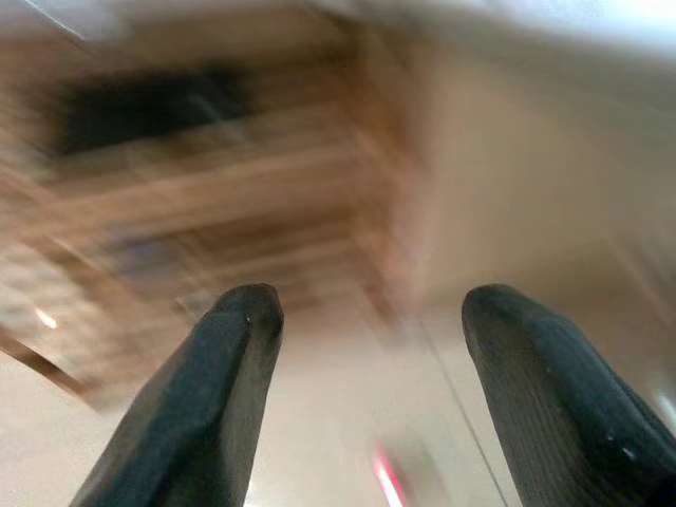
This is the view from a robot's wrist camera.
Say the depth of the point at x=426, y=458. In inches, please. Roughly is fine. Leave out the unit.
30
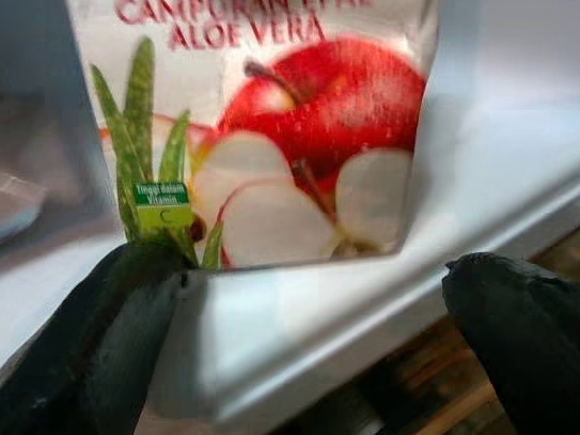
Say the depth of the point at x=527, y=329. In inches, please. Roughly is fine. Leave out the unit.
3
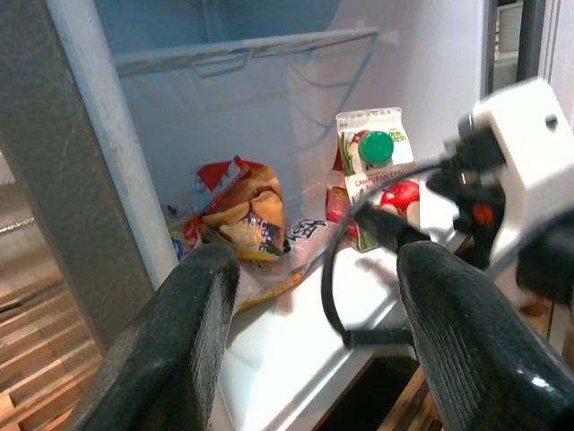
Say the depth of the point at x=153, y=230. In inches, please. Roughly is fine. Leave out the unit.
5
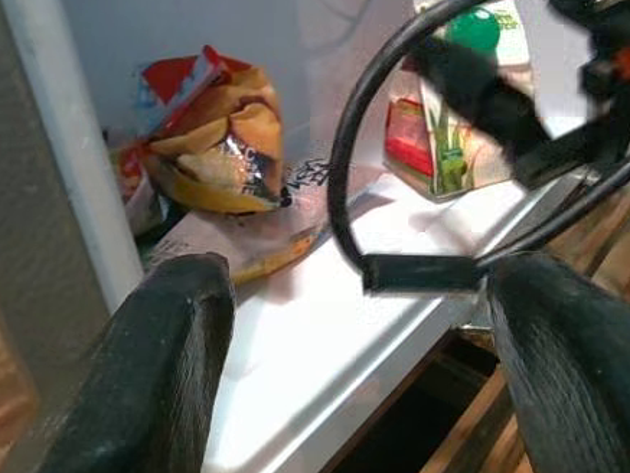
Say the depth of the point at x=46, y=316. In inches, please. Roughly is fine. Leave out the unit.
5
